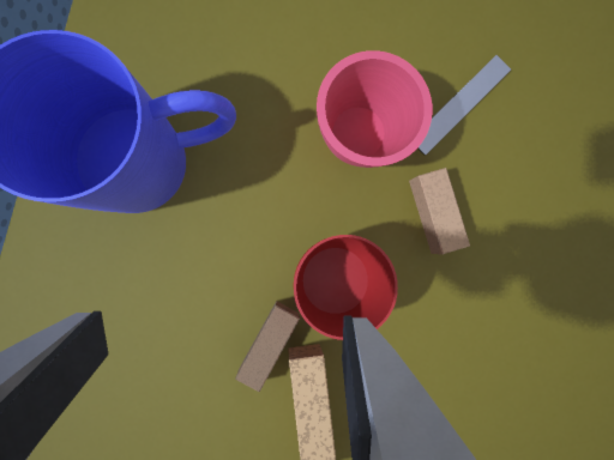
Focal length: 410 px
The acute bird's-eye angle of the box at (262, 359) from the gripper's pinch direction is 62°.
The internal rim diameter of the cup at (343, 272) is 0.058 m.
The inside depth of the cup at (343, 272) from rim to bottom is 0.047 m.
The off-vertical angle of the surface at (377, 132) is 88°.
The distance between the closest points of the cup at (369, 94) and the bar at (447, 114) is 0.016 m.
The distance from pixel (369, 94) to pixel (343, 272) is 0.123 m.
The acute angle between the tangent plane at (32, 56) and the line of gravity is 1°.
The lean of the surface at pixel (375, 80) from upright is 12°.
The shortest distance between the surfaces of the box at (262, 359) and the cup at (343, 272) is 0.006 m.
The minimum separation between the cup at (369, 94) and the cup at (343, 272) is 0.041 m.
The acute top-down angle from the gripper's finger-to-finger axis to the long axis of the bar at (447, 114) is 46°.
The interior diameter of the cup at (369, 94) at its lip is 0.059 m.
